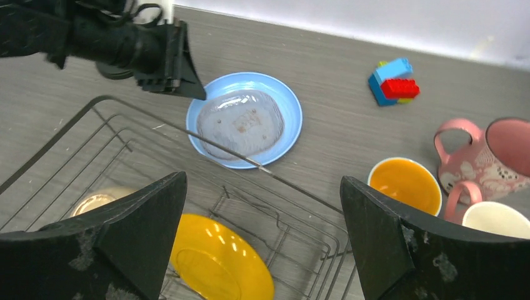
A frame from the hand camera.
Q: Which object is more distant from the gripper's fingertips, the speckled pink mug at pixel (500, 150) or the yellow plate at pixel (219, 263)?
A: the speckled pink mug
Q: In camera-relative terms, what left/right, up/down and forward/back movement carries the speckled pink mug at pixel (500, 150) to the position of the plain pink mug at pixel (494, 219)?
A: 3.6 cm left, 7.9 cm down, 3.2 cm back
